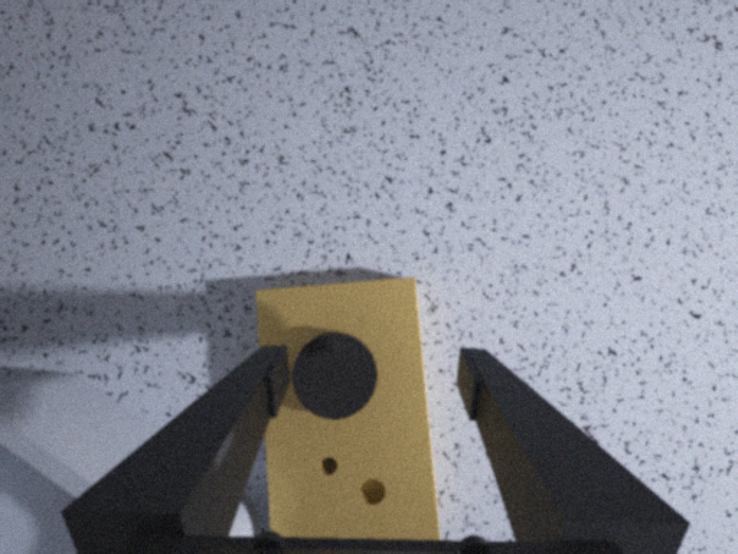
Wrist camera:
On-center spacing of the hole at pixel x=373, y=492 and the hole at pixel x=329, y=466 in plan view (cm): 2.5 cm
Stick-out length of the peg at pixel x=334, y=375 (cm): 0.8 cm
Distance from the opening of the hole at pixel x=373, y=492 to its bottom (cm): 1.0 cm
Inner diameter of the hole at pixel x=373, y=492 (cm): 1.2 cm
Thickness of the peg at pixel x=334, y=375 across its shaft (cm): 4.0 cm
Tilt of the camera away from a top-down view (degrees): 4°
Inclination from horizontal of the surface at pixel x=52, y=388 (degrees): 90°
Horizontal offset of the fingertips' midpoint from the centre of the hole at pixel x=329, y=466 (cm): 5.8 cm
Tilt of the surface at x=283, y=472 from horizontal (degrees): 0°
